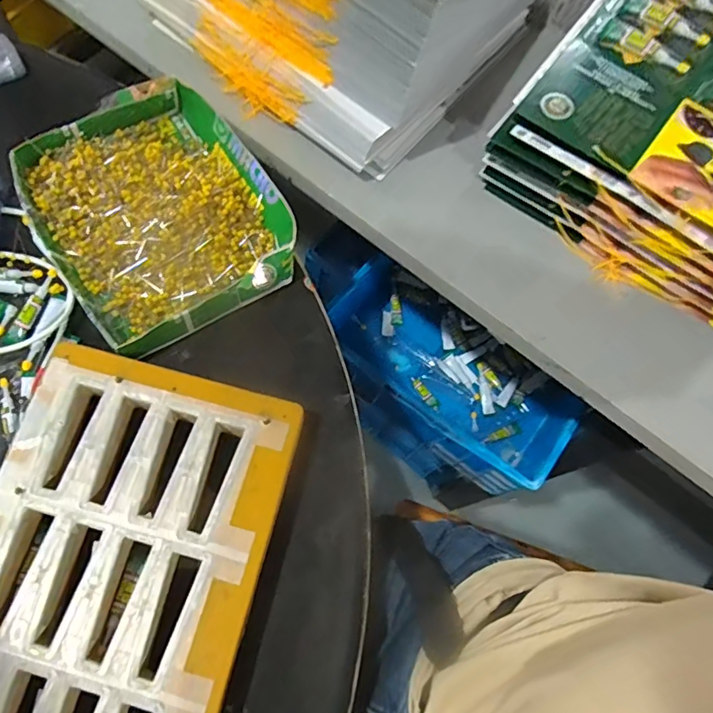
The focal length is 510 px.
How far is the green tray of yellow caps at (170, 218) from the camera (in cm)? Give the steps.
Edges: (116, 92), (233, 312)
Physical size ≈ 25.1 cm
Size in the image = √((233 - 116)² + (312 - 92)²) = 249 px
Distance from the camera = focal length × physical size / size in the image = 510 × 25.1 / 249 = 51.4 cm
